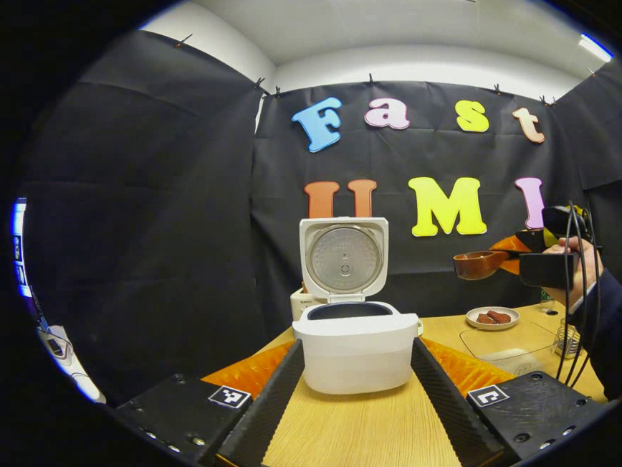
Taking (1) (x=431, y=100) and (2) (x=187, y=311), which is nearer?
(2) (x=187, y=311)

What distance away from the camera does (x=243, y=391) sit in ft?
0.26

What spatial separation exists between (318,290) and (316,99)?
106.9 cm

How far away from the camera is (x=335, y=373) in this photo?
301mm

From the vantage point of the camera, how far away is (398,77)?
906 mm

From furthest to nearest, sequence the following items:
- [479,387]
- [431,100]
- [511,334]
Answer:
1. [431,100]
2. [511,334]
3. [479,387]

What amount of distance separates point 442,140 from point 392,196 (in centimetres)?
39.6

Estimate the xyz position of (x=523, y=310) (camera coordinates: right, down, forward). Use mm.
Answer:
(759, 327, 520)

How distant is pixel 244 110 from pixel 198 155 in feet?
1.27

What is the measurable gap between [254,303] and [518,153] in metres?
1.43

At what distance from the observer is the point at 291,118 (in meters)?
1.06

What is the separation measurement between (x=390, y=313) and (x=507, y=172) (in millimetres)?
874

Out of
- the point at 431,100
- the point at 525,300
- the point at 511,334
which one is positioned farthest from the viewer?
the point at 431,100

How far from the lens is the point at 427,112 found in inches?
33.44

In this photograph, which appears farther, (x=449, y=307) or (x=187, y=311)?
(x=449, y=307)

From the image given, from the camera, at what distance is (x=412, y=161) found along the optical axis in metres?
0.87

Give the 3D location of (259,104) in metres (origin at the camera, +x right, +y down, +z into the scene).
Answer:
(-0.327, -0.790, 1.051)

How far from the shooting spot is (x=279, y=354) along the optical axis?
0.12 meters

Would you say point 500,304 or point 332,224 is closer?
point 332,224

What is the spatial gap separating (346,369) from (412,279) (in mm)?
628

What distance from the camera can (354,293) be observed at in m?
0.57

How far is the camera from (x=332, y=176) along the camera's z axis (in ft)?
3.16

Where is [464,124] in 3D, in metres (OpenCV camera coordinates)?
(0.673, -0.601, 0.773)
